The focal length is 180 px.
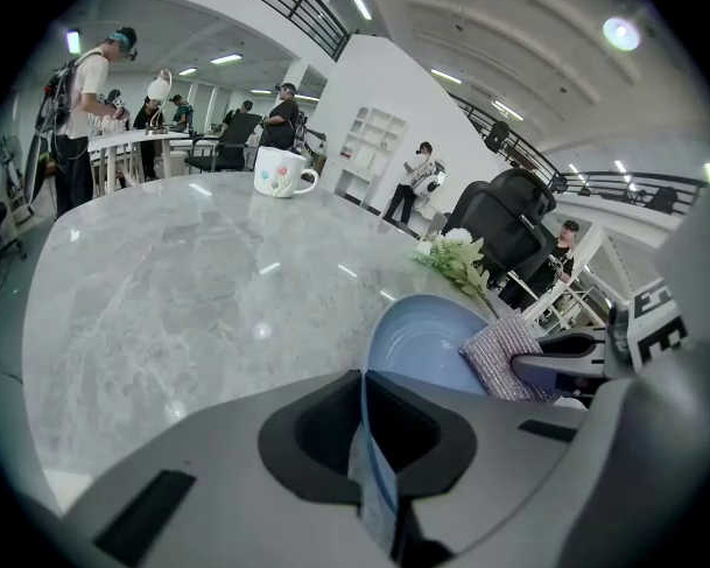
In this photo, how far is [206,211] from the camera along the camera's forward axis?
205 millimetres

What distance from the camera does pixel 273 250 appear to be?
202 millimetres

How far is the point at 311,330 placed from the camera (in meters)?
0.144

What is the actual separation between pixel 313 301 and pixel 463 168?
3.764 m

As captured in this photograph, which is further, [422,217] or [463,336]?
[422,217]

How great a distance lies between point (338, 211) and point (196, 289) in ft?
1.155

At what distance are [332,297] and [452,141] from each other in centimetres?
382.8

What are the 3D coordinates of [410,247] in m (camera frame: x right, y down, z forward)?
(0.140, -0.091, 0.423)

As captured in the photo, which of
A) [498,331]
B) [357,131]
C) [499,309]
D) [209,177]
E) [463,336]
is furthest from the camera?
[357,131]

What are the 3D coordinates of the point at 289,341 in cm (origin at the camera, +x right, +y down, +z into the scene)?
(-5.0, 4.4, 12.8)

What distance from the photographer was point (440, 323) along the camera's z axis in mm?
190

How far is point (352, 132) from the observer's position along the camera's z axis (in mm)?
2796

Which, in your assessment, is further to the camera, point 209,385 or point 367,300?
point 367,300

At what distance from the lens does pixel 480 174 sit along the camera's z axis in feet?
8.179

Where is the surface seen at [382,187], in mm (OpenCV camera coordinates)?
(530, -1870, 3118)

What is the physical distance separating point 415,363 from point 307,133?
13.085ft

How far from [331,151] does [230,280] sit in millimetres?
3971

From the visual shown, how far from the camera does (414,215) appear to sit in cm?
306.0

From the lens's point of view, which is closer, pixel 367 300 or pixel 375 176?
pixel 367 300

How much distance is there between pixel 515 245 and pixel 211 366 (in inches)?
37.35

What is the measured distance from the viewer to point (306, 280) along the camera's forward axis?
18.6 centimetres

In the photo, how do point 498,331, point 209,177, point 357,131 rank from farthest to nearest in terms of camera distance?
point 357,131, point 209,177, point 498,331

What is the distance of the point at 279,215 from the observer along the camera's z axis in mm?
277
